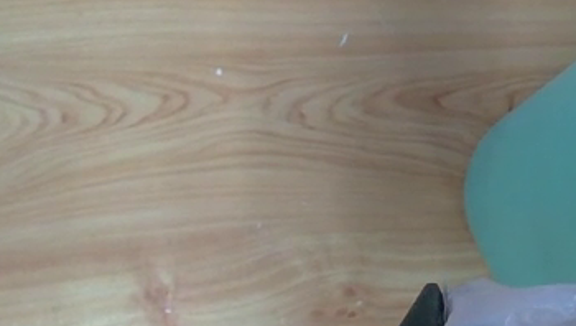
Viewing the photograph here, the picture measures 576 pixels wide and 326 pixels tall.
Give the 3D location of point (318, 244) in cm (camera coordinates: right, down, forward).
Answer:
(1.6, 4.1, 36.2)

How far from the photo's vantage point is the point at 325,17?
0.374 meters

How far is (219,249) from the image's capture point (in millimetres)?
362

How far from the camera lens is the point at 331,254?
361 mm

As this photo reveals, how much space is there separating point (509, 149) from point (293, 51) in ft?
0.445

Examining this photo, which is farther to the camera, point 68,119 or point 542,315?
point 68,119

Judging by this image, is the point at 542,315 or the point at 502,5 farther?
the point at 502,5

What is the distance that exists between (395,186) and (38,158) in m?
0.170

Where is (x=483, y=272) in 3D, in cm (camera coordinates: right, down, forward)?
(10.2, 5.7, 36.0)

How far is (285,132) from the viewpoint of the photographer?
368 millimetres

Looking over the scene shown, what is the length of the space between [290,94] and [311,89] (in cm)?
1.1

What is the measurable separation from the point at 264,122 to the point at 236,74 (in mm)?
27

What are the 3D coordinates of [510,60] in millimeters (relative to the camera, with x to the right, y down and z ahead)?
(119, -56, 371)

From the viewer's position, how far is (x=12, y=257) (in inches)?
14.25

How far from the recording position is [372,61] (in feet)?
1.218

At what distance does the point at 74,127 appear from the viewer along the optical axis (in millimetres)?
368

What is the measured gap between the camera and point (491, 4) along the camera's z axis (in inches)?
14.74

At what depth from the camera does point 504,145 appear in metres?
0.285

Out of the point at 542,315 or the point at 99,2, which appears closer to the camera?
the point at 542,315

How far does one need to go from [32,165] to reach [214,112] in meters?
0.086

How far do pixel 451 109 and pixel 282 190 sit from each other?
3.83 inches
